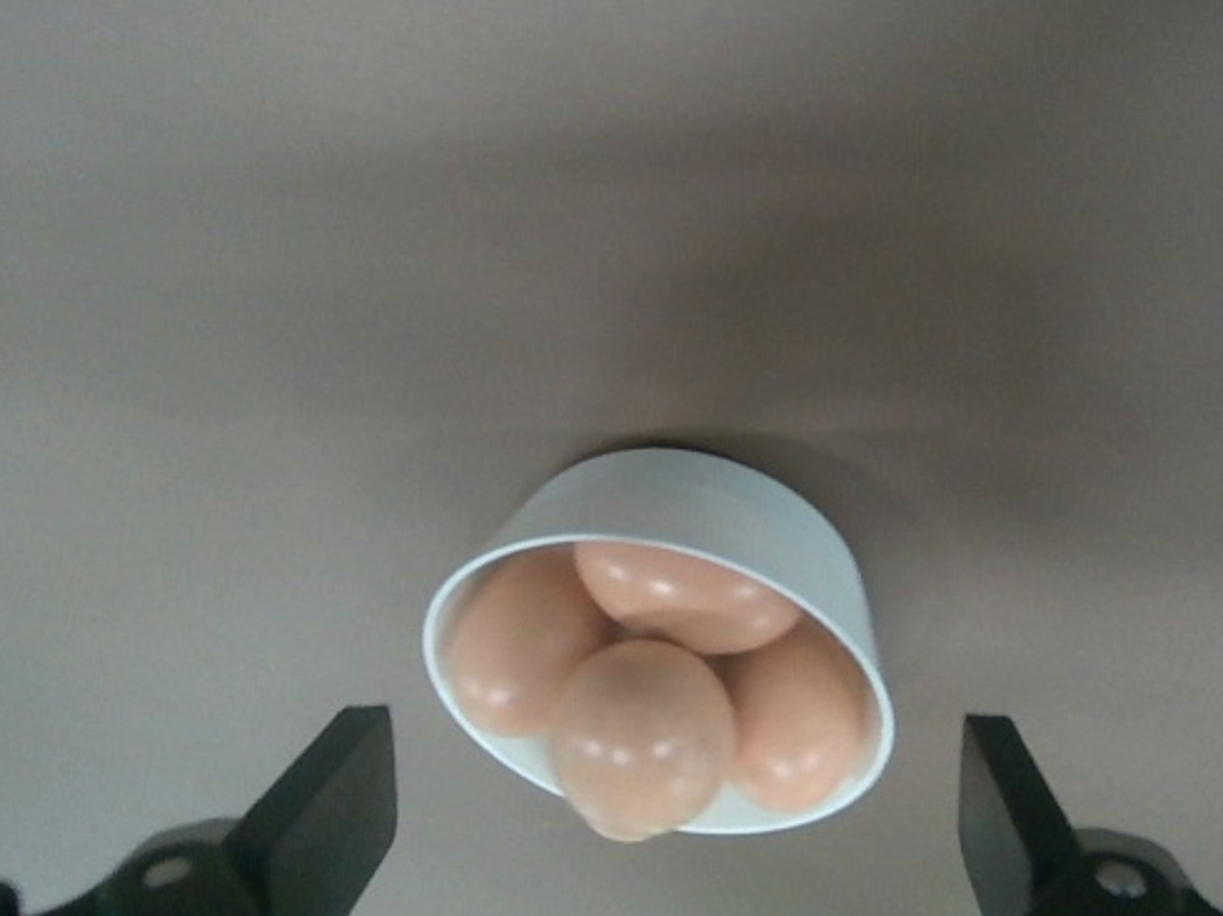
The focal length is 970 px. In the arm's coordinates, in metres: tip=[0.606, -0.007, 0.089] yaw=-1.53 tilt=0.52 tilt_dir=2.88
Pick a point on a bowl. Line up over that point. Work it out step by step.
Bowl: at (697, 502)
Going straight down, the gripper lands at: (763, 411)
Offset right in the picture ≈ -0.011 m
Offset up in the picture ≈ -0.007 m
Picture right, in the arm's axes = (cos(yaw), sin(yaw)) = (cos(-1.53), sin(-1.53)) = (0.041, -0.999)
Picture up, in the arm's axes = (-sin(yaw), cos(yaw)) = (0.999, 0.041)
Move = offset right × picture right + offset up × picture up = -0.011 × (0.041, -0.999) + (-0.007) × (0.999, 0.041) = (-0.007, 0.011) m
Target = tip + move = (0.606, -0.007) + (-0.007, 0.011) = (0.599, 0.004) m
Length of the move = √((-0.007)² + 0.011²) = 0.013 m
Lined up before moving (within 0.02 m)? 0.013 < 0.02, so yes
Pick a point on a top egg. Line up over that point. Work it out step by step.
Top egg: at (640, 735)
Going straight down, the gripper lands at: (763, 411)
Offset right in the picture ≈ -0.018 m
Offset up in the picture ≈ -0.037 m
Picture right, in the arm's axes = (cos(yaw), sin(yaw)) = (cos(-1.53), sin(-1.53)) = (0.041, -0.999)
Picture up, in the arm's axes = (-sin(yaw), cos(yaw)) = (0.999, 0.041)
Move = offset right × picture right + offset up × picture up = -0.018 × (0.041, -0.999) + (-0.037) × (0.999, 0.041) = (-0.038, 0.016) m
Target = tip + move = (0.606, -0.007) + (-0.038, 0.016) = (0.568, 0.009) m
Length of the move = √((-0.038)² + 0.016²) = 0.041 m
Lined up before moving (within 0.02 m)? 0.041 ≥ 0.02, so no
